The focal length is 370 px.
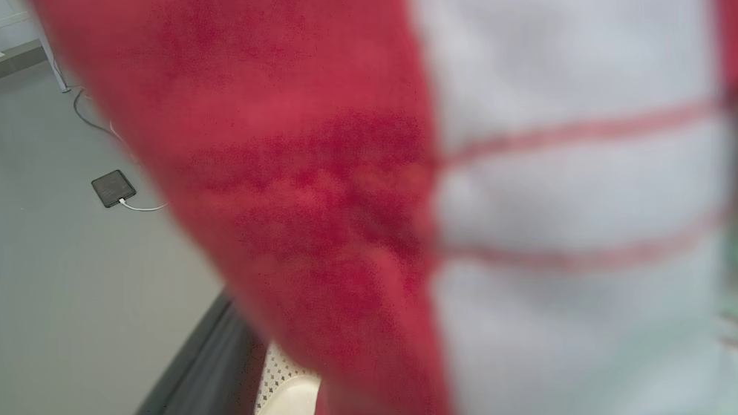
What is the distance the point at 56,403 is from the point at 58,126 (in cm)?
121.2

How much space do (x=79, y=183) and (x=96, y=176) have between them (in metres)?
0.049

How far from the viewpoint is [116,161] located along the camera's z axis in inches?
43.65

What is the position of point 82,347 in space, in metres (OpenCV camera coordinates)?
(-0.519, 0.253, 0.651)

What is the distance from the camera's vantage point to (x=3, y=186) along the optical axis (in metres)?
1.086

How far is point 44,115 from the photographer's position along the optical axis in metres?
1.445

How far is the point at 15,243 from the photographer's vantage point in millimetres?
885

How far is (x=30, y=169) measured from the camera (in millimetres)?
1137

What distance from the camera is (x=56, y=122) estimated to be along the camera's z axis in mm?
1385

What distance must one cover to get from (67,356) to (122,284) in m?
0.157

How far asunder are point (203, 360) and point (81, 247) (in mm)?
1018

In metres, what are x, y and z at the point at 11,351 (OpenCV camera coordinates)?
(-0.665, 0.269, 0.657)

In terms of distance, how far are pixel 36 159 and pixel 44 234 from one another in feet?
1.562

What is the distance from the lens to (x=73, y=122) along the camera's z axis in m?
1.370

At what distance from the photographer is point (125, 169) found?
1.070 m

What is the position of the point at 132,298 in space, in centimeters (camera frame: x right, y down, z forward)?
(-47.1, 18.0, 72.3)

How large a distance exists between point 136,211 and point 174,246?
20.3cm

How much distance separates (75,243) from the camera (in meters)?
0.859
